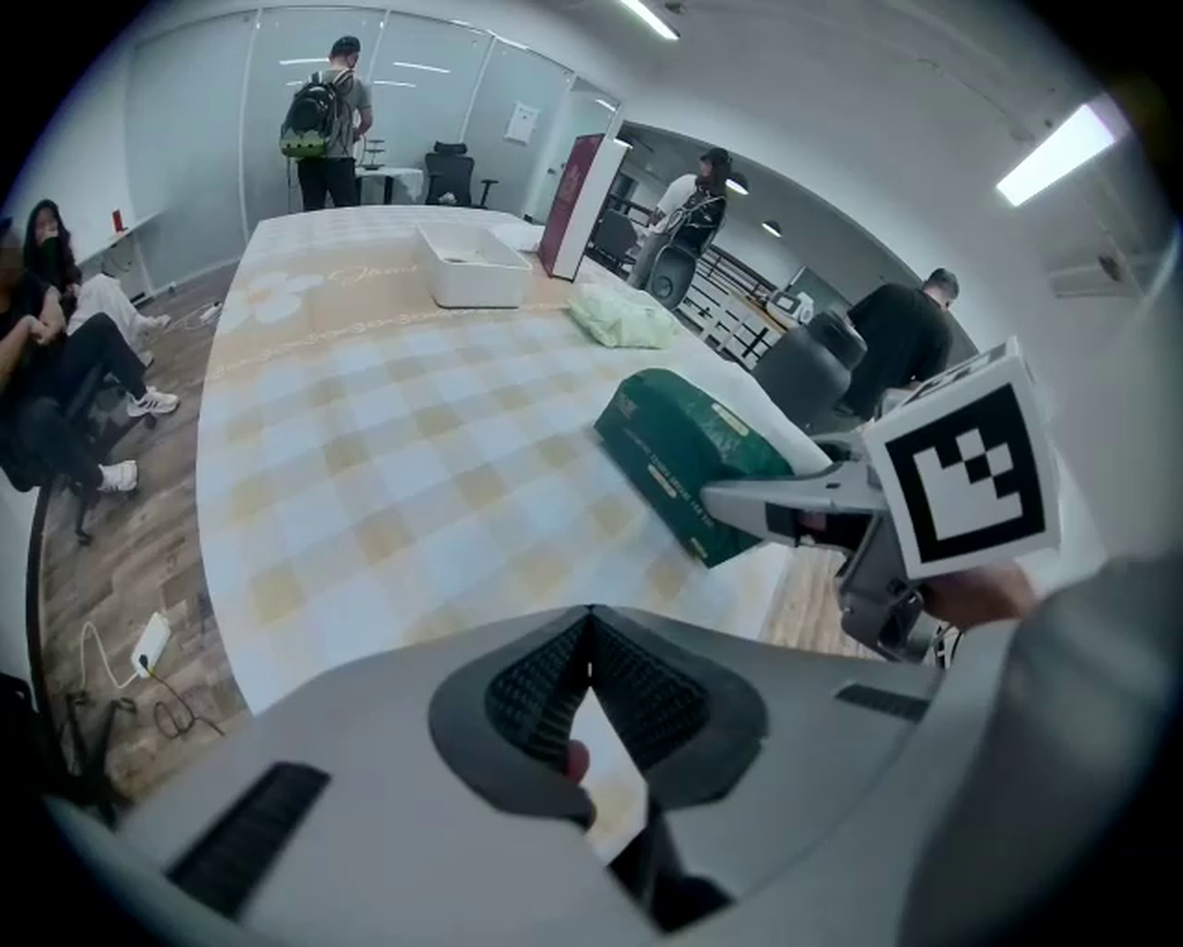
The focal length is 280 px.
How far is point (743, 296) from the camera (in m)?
1.975
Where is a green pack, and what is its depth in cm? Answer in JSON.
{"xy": [671, 439], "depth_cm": 20.2}
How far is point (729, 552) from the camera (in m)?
0.188
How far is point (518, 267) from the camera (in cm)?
30.7
